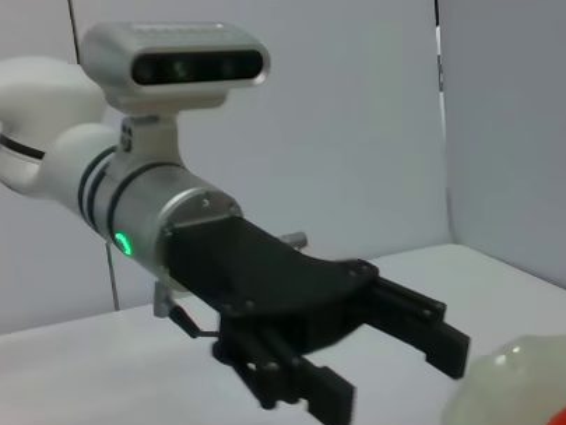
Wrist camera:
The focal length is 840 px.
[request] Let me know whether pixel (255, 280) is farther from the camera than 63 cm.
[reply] No
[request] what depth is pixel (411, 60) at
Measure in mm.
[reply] 963 mm
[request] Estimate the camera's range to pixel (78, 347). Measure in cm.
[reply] 81.8 cm
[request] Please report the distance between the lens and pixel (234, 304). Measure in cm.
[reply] 38.3 cm
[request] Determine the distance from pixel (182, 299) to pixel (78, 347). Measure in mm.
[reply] 134 mm
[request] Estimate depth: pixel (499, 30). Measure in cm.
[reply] 85.9 cm
